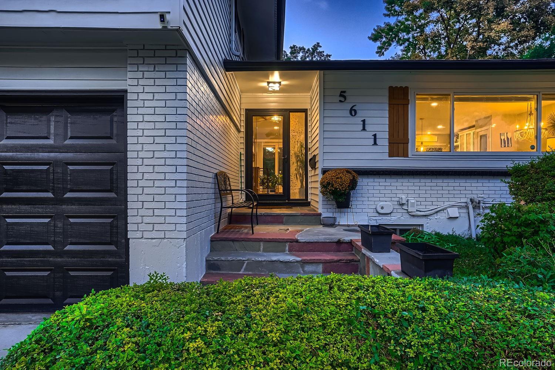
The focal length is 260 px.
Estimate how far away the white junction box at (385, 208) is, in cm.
468.8
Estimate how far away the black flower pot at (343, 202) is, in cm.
453.9
